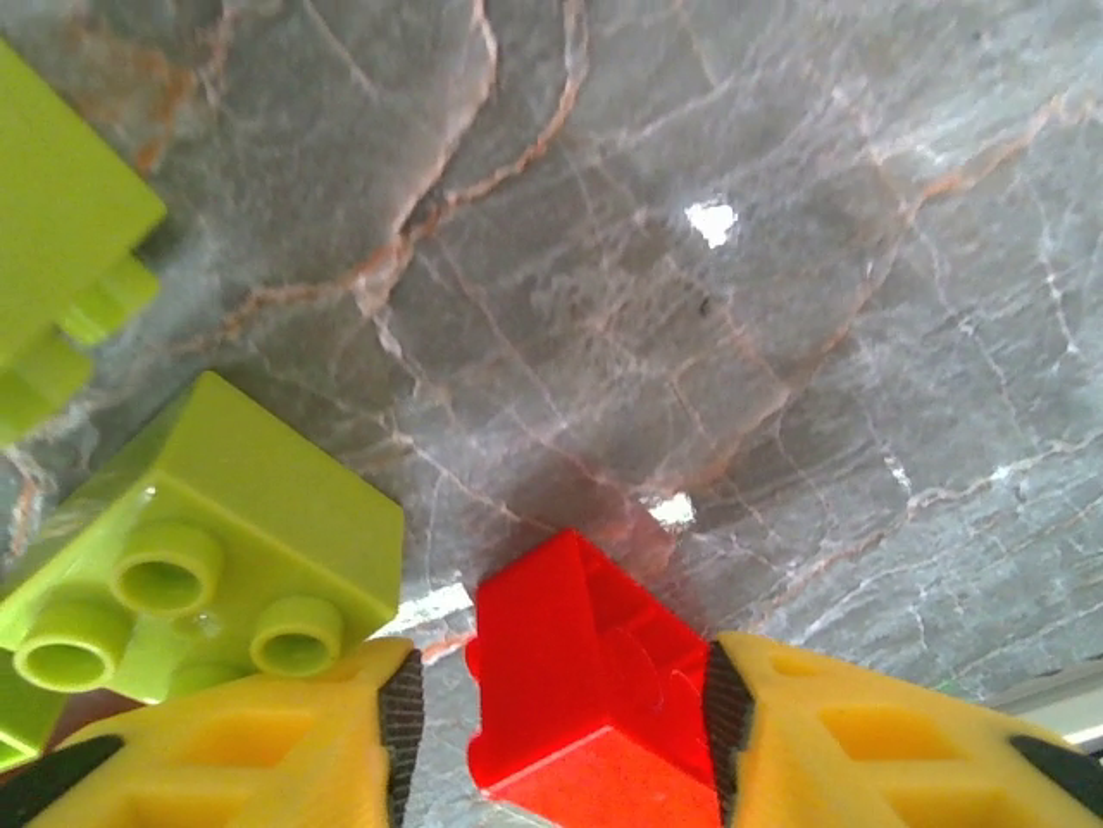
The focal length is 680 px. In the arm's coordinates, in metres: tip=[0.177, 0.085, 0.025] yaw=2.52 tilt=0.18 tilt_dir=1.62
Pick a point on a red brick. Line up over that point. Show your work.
Red brick: at (578, 664)
Spot straight below the gripper: (561, 661)
Offset right in the picture ≈ 0.002 m
Offset up in the picture ≈ 0.006 m
Picture right, in the arm's axes = (cos(yaw), sin(yaw)) = (cos(2.52), sin(2.52)) = (-0.813, 0.582)
Picture up, in the arm's axes = (-sin(yaw), cos(yaw)) = (-0.582, -0.813)
Move = offset right × picture right + offset up × picture up = 0.002 × (-0.813, 0.582) + 0.006 × (-0.582, -0.813) = (-0.005, -0.004) m
Target = tip + move = (0.177, 0.085) + (-0.005, -0.004) = (0.172, 0.081) m
Length of the move = √((-0.005)² + (-0.004)²) = 0.006 m
Already lined up (within 0.02 m)? 0.006 < 0.02, so yes
